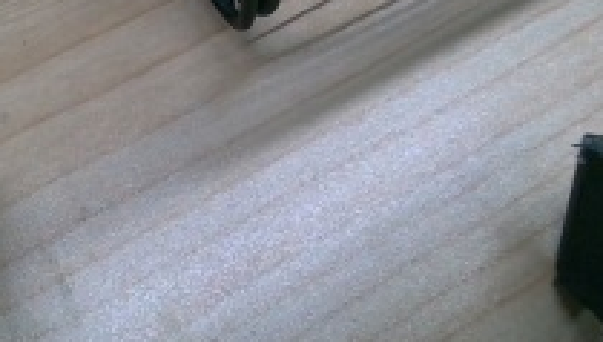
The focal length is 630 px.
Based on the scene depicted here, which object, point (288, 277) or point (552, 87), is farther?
point (552, 87)

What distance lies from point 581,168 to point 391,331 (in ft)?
0.117

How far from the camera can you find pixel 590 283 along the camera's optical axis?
0.306 feet

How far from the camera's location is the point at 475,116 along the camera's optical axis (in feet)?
0.384

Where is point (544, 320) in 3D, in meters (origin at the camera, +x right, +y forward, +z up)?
(0.036, 0.105, -0.022)

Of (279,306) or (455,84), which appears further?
(455,84)

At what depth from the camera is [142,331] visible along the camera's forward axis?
94 millimetres

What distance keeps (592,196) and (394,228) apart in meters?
0.030

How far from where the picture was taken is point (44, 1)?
0.371ft

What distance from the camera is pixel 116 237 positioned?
0.099 meters

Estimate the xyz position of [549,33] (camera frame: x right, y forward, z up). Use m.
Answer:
(0.046, 0.127, 0.027)

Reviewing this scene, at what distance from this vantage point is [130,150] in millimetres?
104

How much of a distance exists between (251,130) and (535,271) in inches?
1.99

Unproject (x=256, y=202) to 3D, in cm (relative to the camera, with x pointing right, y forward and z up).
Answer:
(-0.8, 10.5, -0.5)

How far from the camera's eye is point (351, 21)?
0.398ft

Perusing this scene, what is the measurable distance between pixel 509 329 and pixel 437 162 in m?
0.028

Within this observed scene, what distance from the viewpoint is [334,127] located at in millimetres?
112

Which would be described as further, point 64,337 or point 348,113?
point 348,113

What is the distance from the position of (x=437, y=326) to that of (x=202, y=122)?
50mm

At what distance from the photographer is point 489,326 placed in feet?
0.339
